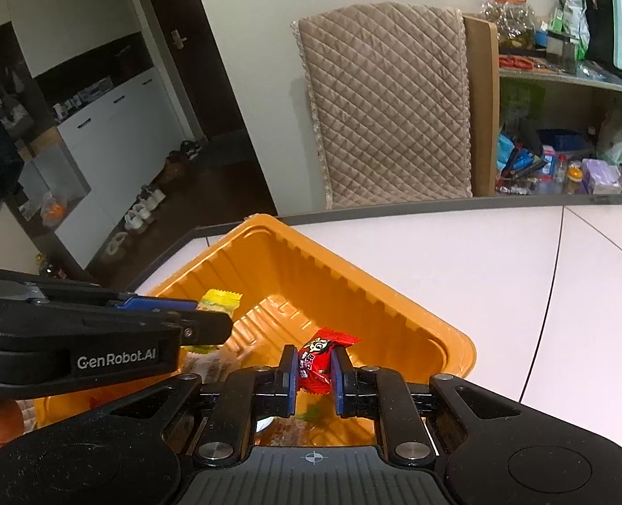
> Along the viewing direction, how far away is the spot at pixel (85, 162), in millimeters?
1720 mm
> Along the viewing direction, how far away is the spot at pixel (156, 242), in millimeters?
1886 mm
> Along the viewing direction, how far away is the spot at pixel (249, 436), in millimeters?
63 mm
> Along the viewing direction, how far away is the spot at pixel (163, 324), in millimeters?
119 mm
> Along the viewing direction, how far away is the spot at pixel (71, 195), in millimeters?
1718 mm
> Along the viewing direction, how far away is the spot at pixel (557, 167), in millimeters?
745 mm
